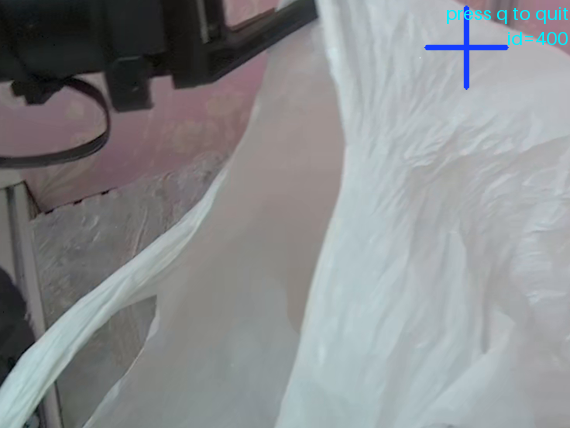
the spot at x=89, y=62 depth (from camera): 203 millimetres
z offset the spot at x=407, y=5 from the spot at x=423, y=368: 40 millimetres
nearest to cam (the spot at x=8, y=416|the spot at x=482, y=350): the spot at x=482, y=350
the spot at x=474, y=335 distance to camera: 171 millimetres
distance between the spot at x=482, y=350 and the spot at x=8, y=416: 168 millimetres
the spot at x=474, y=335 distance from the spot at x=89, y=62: 166 millimetres
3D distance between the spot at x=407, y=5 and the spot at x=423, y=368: 135 millimetres
